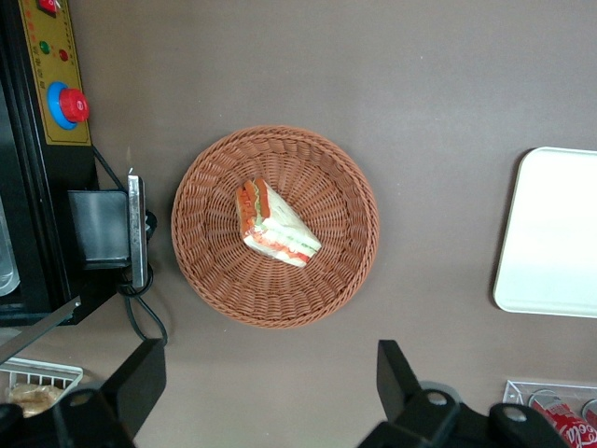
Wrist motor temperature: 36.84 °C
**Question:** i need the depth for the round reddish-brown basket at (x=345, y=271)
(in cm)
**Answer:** 54.2

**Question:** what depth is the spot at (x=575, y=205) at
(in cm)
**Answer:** 56.2

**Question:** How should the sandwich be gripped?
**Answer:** Gently, without squashing it

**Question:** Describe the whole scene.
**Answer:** A sandwich wedge sits in a round woven basket on a grey surface. A black machine with a red button on a yellow panel is at the left, and a white tray is at the right. Red cans and a white slotted basket show near the bottom corners, along with black gripper parts.

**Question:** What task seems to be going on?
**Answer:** Handling or serving food

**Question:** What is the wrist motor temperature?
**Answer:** 36.84 °C

